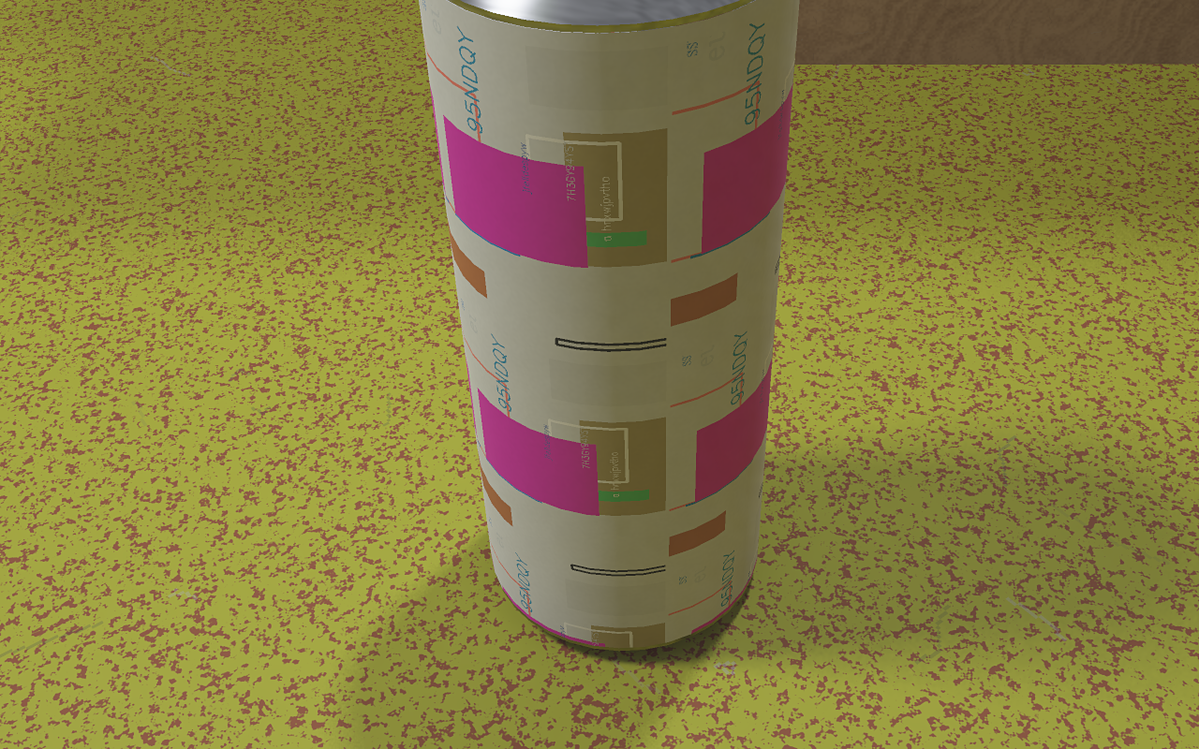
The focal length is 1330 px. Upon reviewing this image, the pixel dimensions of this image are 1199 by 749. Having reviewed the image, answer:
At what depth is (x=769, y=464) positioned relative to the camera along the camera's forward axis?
0.285 metres

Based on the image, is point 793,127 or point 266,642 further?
point 793,127

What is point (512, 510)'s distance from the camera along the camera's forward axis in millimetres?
232

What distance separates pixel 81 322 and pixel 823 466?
185 mm

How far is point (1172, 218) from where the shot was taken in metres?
0.347

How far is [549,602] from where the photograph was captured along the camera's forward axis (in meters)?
0.242

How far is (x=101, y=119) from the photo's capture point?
401mm

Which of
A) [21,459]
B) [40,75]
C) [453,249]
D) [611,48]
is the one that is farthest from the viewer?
[40,75]

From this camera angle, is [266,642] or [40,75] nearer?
[266,642]

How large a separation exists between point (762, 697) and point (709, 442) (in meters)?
0.056

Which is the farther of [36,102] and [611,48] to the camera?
[36,102]

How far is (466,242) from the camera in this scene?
0.198 metres

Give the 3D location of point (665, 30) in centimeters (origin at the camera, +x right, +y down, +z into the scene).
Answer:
(0.8, -4.2, 16.2)

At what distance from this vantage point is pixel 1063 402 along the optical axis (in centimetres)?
29.7

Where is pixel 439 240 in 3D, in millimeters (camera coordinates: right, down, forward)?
(-42, -35, 349)

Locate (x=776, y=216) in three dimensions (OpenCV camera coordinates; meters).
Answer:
(0.026, -0.024, 0.198)

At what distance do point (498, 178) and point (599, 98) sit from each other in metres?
0.021

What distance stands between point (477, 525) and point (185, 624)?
60 millimetres

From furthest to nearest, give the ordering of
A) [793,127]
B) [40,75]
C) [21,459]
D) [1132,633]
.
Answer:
[40,75]
[793,127]
[21,459]
[1132,633]

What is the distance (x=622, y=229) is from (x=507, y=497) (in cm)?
6.7

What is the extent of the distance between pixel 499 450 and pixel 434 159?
174 millimetres

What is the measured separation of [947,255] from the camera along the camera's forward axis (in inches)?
13.30

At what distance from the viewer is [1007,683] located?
242 mm
